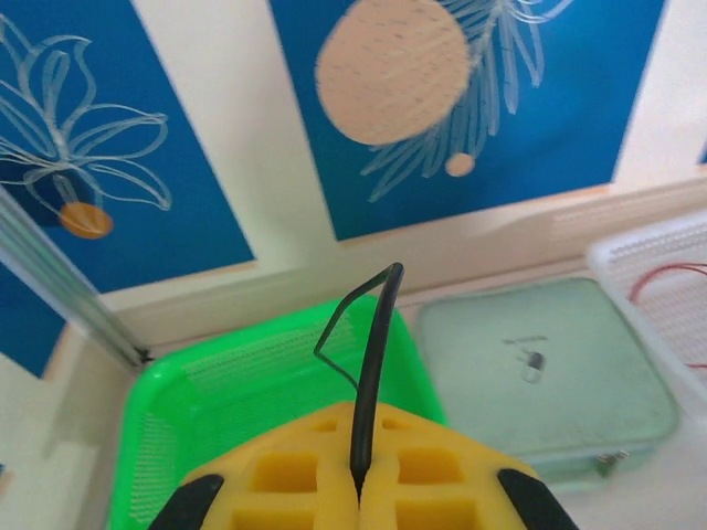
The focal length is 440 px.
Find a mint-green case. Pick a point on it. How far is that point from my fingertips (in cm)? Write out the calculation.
Where the fingertips would meet: at (361, 425), depth ≈ 9.4 cm
Mint-green case: at (541, 370), depth ≈ 49.9 cm
Ahead = object depth - fingertip depth = 49.9 - 9.4 = 40.5 cm
Right of the fingertips ≈ 21.5 cm
Down from the fingertips ≈ 8.8 cm
Distance = √(ahead² + right² + down²) = √(40.5² + 21.5² + 8.8²) = 46.7 cm
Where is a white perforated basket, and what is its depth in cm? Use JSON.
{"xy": [668, 315], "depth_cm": 60.1}
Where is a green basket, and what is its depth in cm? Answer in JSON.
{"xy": [219, 392], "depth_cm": 63.4}
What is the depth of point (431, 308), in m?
0.581
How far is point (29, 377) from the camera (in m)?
0.546
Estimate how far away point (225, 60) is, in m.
0.453
